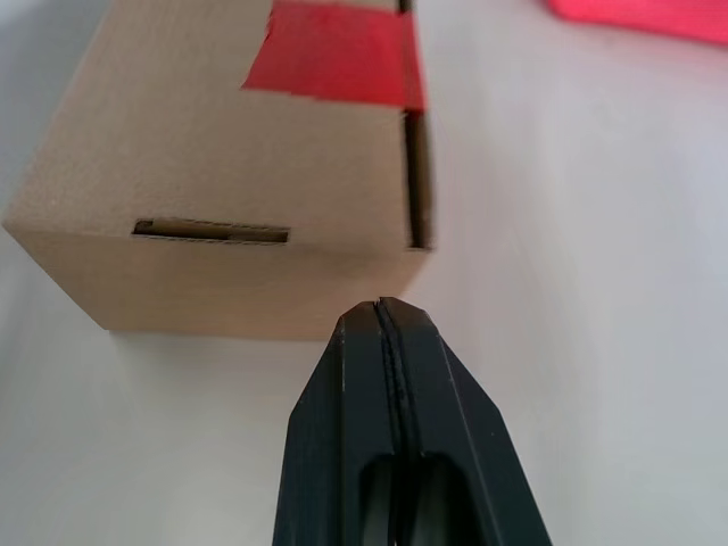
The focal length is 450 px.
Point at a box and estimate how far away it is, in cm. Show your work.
Pixel: (188, 201)
Opposite edges: (37, 156), (427, 178)
Size in the image = √((427 - 37)² + (178 - 156)²) = 391 px
True size ≈ 9.1 cm
Depth = focal length · true size / size in the image = 450 · 9.1 / 391 = 10.5 cm
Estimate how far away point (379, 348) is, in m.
0.070
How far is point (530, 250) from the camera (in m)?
0.178
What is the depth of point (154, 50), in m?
0.122
